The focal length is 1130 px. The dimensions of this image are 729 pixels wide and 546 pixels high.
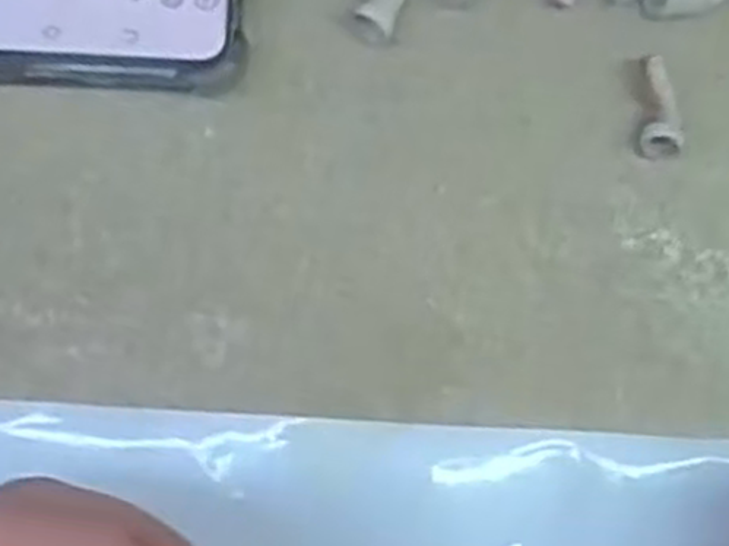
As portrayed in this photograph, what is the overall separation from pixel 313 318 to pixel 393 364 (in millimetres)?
20

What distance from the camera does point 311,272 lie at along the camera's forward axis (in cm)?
25.3

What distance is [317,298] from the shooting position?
25.3 cm

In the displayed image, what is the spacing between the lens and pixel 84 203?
0.830 ft

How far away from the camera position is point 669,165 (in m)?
0.256

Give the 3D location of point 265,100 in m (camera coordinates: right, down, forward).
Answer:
(-0.022, -0.039, 0.255)

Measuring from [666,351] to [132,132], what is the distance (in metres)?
0.129

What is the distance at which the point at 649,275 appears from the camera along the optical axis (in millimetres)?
255

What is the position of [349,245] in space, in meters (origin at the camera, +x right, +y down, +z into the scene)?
(-0.003, -0.006, 0.253)

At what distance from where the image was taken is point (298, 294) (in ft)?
0.828

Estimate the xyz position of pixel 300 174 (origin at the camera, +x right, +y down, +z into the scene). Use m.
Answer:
(-0.014, -0.022, 0.254)

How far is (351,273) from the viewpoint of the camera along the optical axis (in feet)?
0.831

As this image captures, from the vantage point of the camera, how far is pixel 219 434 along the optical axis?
250 mm

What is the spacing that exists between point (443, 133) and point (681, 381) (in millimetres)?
79

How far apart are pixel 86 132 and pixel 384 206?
67 millimetres

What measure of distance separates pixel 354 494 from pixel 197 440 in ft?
0.117

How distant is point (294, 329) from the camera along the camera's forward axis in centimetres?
25.2

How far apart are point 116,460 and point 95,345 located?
0.025 meters
